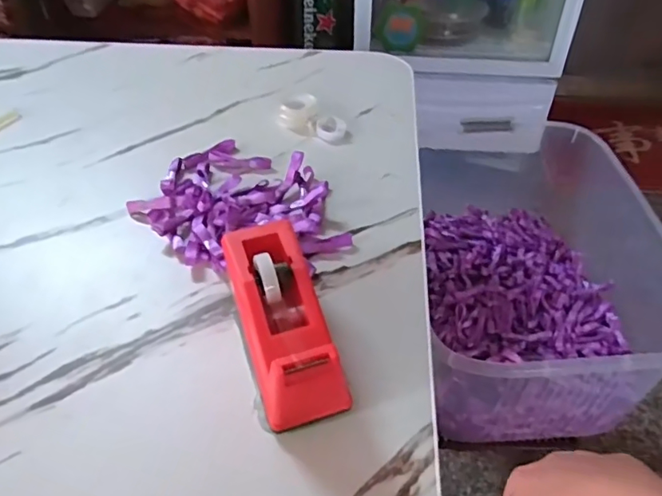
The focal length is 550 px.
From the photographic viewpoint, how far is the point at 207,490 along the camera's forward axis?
36.3cm

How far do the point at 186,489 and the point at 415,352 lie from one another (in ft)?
0.647

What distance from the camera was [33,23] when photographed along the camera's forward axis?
164.7cm

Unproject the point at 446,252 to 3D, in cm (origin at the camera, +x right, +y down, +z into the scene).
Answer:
(19.8, 0.8, 93.2)

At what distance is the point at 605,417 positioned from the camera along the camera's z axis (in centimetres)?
74.8

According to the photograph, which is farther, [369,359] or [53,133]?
[53,133]

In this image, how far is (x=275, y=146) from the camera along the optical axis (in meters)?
0.654

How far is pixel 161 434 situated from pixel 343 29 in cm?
169.6

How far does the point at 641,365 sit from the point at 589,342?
182 millimetres

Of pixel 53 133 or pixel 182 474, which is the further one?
pixel 53 133

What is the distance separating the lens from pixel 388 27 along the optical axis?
1.583m

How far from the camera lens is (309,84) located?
76.8cm

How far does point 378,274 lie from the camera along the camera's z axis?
50.3cm

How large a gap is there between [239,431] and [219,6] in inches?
59.00

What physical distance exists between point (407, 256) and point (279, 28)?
1.468 metres

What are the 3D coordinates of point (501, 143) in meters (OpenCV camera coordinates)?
(0.541, -0.332, 1.737)

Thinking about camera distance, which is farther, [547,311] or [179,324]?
[547,311]

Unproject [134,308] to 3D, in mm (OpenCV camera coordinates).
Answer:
(-171, 52, 474)

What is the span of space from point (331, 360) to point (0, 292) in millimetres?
330

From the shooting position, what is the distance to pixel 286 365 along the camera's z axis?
348mm

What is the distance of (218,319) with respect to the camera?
465mm

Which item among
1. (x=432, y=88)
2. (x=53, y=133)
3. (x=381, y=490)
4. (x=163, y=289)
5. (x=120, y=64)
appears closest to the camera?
(x=381, y=490)

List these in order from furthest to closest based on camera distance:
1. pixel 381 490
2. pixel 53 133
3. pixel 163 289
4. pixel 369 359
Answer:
pixel 53 133, pixel 163 289, pixel 369 359, pixel 381 490
